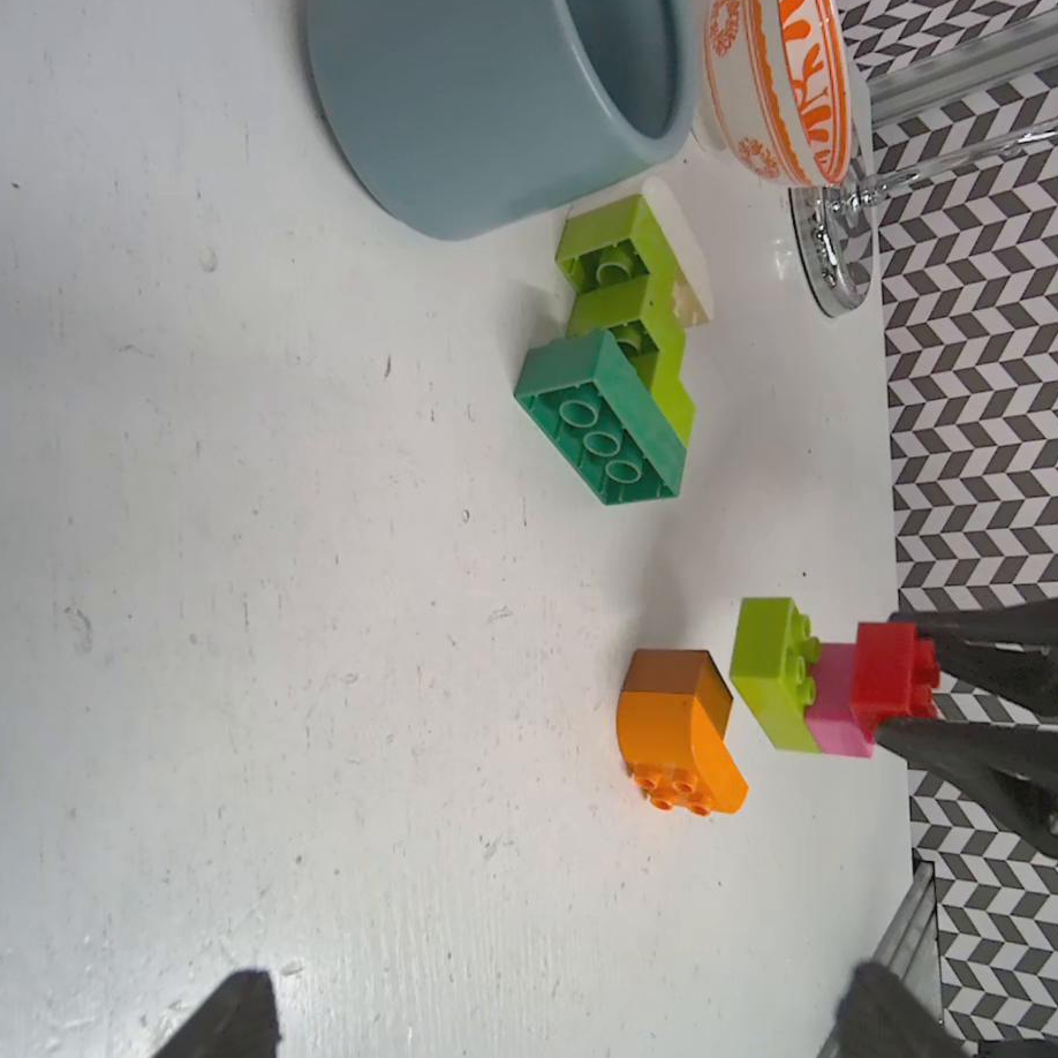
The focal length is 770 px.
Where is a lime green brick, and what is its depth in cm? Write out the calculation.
Position in the image: (771, 659)
Edge pixels: (774, 745), (776, 598)
Span in pixels = sqrt((776 - 774)^2 + (745 - 598)^2) = 147 px
True span: about 5.7 cm
Distance = focal length * true span / span in pixels = 770 * 5.7 / 147 = 29.9 cm
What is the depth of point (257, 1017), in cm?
8.4
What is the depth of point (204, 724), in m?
0.16
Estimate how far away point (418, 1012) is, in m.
0.21
